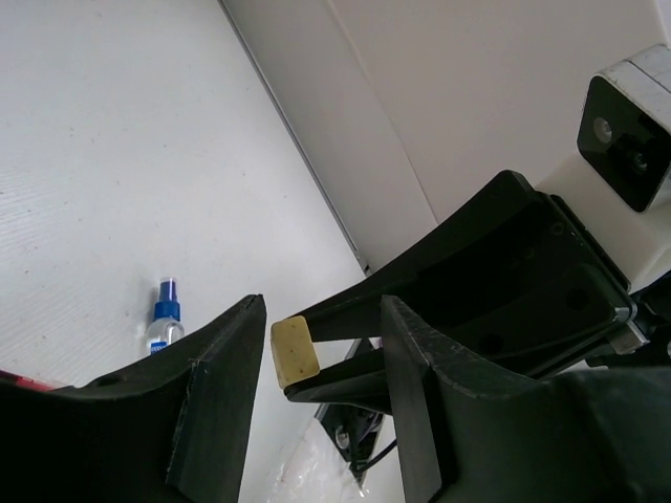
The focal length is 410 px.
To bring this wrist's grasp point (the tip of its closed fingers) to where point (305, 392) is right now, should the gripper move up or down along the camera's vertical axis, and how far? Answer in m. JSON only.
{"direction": "down", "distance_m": 0.036}

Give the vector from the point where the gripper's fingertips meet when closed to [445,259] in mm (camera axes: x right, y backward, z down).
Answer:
(51, -24, -15)

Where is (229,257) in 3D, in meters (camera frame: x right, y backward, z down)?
(-0.130, -0.488, 0.000)

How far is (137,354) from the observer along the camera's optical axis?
1.160 ft

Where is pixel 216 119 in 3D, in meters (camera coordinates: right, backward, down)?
(-0.165, -0.552, -0.186)

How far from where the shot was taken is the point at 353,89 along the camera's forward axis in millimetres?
725

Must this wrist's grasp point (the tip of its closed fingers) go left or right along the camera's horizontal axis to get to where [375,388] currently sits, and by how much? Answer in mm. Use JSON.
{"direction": "right", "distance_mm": 21}

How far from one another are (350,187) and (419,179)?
0.134 metres

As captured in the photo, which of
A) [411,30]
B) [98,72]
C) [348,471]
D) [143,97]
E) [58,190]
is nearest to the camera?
[58,190]

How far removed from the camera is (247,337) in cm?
12.0

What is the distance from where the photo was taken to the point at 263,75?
706 millimetres

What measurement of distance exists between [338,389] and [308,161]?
62.7 centimetres

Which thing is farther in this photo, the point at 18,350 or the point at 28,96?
the point at 28,96

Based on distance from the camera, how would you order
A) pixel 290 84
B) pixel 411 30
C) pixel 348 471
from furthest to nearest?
1. pixel 290 84
2. pixel 411 30
3. pixel 348 471

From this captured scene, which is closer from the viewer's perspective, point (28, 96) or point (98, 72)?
point (28, 96)

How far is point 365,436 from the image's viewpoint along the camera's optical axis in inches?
22.75

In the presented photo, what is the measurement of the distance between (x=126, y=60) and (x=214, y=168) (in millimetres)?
149

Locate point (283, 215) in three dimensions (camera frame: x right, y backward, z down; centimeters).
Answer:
(-8.2, -61.4, -6.3)

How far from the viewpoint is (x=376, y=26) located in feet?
2.203

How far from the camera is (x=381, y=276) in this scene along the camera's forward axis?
0.177 metres

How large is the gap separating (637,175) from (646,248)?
0.027 metres

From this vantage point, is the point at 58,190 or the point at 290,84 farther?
the point at 290,84

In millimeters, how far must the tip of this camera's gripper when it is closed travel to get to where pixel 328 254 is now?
537

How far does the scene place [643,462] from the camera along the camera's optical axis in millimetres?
30

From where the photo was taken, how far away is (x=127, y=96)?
17.21 inches

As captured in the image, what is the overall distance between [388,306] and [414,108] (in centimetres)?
65.0

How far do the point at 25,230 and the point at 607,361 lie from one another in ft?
1.369
